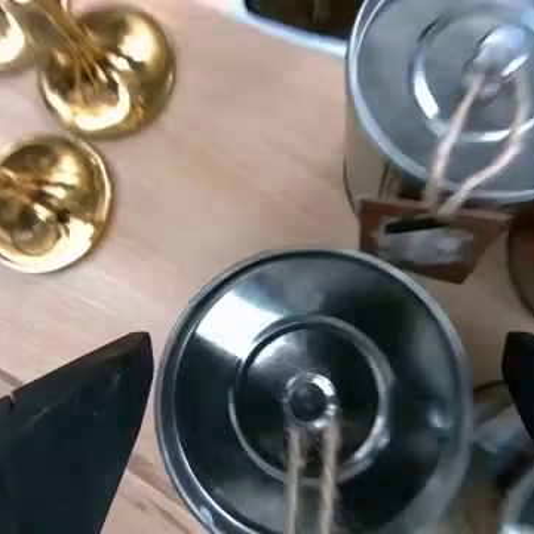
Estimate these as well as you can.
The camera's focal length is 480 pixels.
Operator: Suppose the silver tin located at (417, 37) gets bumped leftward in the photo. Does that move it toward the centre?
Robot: yes
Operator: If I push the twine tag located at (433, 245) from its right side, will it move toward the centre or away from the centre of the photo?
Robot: toward the centre
